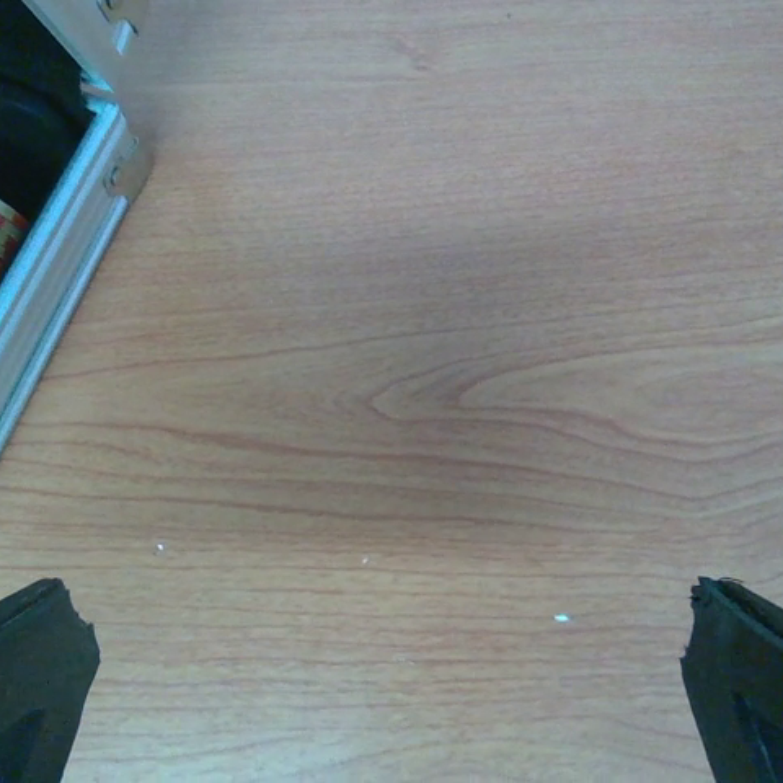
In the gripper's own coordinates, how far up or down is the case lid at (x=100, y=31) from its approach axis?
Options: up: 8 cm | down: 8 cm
up: 8 cm
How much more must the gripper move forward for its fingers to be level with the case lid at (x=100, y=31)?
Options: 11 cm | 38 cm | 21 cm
11 cm
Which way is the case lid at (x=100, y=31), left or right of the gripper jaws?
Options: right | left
left
